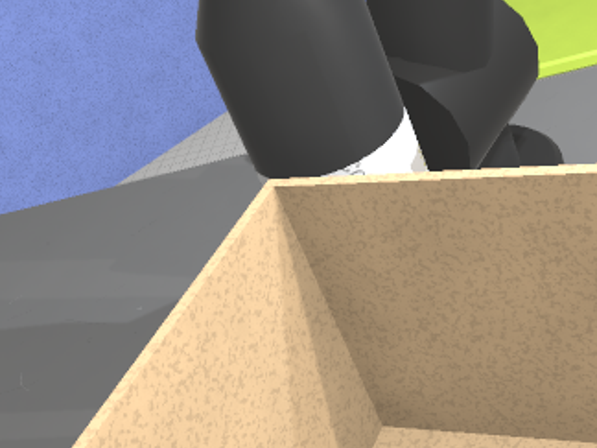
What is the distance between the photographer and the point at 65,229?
3.120 feet

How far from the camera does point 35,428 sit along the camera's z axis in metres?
0.74

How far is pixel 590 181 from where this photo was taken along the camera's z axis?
0.44 meters

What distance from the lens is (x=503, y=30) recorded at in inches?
26.28

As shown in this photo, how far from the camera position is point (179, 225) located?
2.900ft

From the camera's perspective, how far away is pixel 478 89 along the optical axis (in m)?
0.64

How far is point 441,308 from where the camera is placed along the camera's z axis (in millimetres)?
532

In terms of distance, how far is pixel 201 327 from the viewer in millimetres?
480
